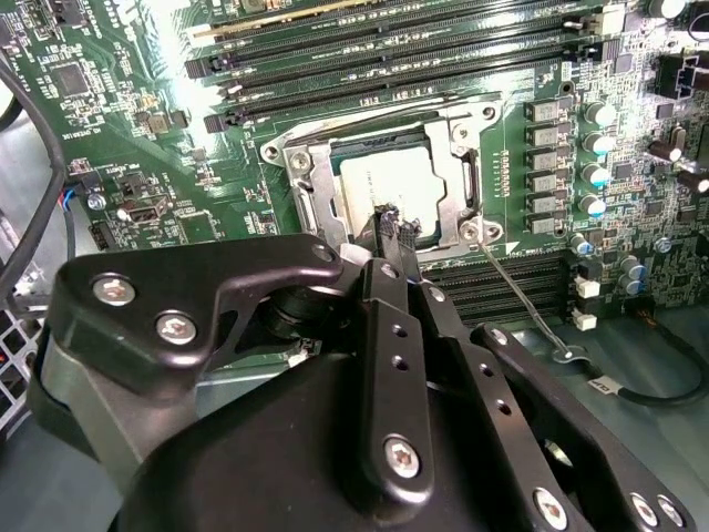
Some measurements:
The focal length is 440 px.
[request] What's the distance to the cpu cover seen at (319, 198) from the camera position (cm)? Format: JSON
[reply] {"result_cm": 19.6}
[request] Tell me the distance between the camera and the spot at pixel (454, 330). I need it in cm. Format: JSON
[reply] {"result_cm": 11.5}
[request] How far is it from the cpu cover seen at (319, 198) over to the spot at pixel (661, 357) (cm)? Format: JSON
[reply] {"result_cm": 17.8}
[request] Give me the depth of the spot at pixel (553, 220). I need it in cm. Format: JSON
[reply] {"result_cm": 20.0}
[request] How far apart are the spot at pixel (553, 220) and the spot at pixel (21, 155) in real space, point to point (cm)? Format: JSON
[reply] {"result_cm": 25.2}
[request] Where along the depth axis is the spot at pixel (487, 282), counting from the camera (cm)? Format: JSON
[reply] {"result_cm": 22.3}
